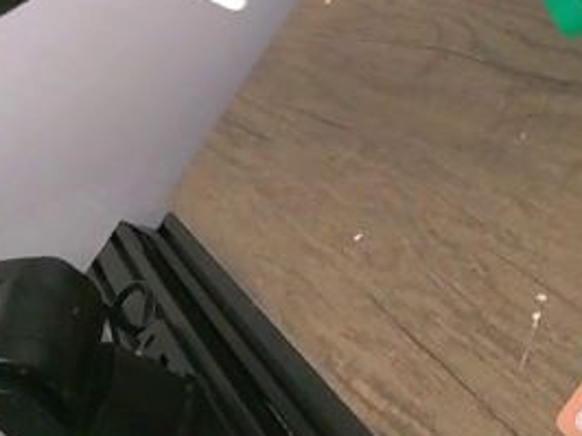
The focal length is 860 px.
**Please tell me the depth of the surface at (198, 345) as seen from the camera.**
53.5 centimeters

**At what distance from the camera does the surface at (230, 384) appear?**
48.6 centimeters

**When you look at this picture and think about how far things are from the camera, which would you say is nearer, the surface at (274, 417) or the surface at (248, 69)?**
the surface at (274, 417)

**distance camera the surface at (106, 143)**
74.4 centimeters

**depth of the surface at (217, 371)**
50.1 centimeters

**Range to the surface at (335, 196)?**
51.2 centimeters

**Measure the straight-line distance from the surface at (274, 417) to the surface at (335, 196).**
13.6 centimeters

